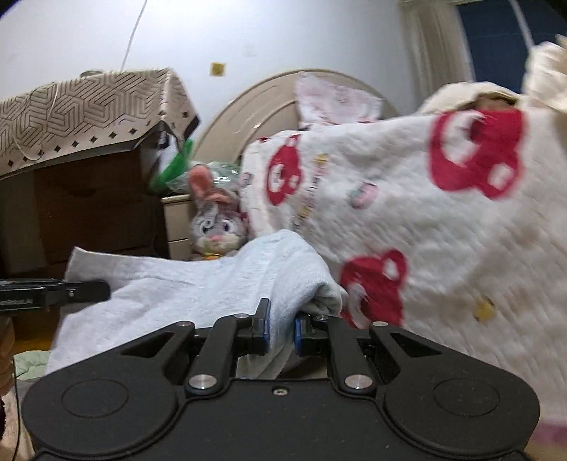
**Quick one: the patterned cloth @ (89, 113) nearer the lens than the dark brown cupboard @ (92, 209)?
[a] Yes
[b] No**
[a] Yes

**Quick one: the spot at (170, 131) nearer the lens than the spot at (313, 214)?
[a] Yes
[b] No**
[a] Yes

**Quick one: the spot at (454, 323) nearer the lens than the spot at (392, 392)?
[a] No
[b] Yes**
[a] No

**Quick one: the spot at (374, 243) nearer the lens than the spot at (329, 114)?
[a] No
[b] Yes**
[b] Yes

**the depth at the spot at (162, 421)?
[a] 19.1 centimeters
[b] 4.0 centimeters
[c] 1.9 centimeters
[d] 8.8 centimeters**
[b] 4.0 centimeters

